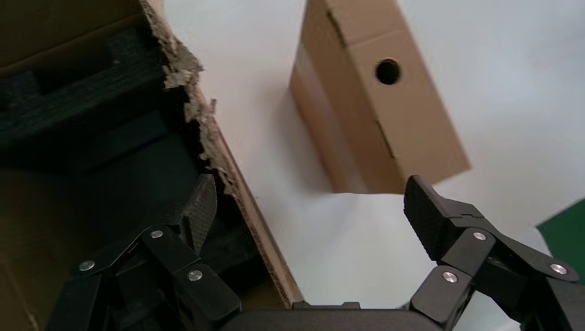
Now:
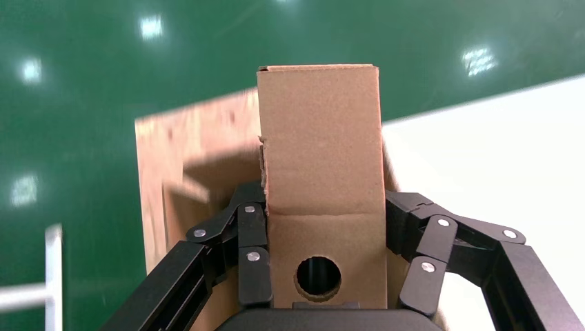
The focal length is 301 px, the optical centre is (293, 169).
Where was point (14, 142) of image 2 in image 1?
out of view
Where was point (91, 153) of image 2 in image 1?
out of view
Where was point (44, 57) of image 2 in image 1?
out of view
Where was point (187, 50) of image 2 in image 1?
out of view
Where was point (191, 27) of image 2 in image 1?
out of view
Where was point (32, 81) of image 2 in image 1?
out of view
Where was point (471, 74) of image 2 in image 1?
out of view
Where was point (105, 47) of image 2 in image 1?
out of view
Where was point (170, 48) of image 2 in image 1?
out of view
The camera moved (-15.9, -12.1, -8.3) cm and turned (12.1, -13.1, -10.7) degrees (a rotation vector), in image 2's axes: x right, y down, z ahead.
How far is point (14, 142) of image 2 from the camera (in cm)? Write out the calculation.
In image 1: out of view, so can't triangulate
Depth ≈ 67.2 cm
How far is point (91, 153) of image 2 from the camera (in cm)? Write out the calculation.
In image 1: out of view, so can't triangulate
Depth ≈ 64.8 cm
